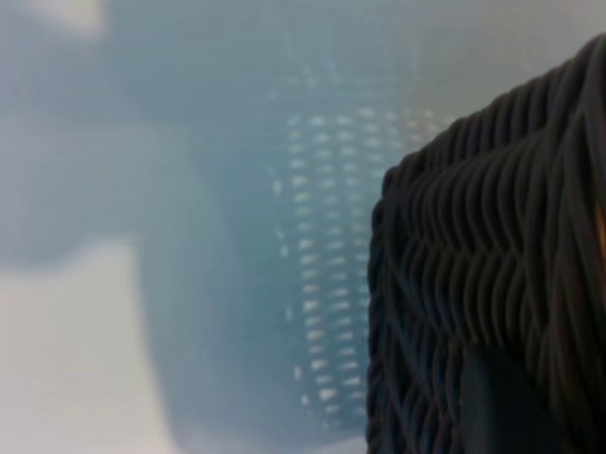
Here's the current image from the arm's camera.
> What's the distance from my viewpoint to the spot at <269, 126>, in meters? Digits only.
0.137
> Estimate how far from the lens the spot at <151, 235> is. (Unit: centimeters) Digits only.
12.6
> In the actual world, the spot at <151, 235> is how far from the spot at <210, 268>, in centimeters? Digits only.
1.8
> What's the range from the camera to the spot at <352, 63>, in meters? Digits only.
0.147
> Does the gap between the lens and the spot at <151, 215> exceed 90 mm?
yep
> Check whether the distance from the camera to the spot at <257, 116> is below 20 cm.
yep
